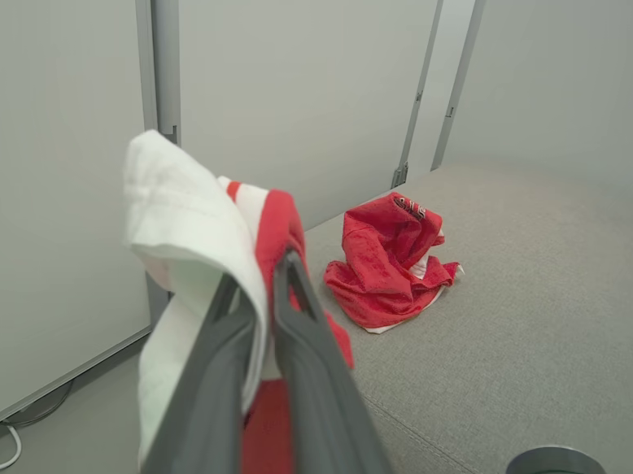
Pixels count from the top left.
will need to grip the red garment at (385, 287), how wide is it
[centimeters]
16.1 cm or so.

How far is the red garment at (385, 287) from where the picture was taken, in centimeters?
Looks like 46.3 cm.

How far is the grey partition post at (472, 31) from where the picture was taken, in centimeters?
I'd say 119.7 cm.

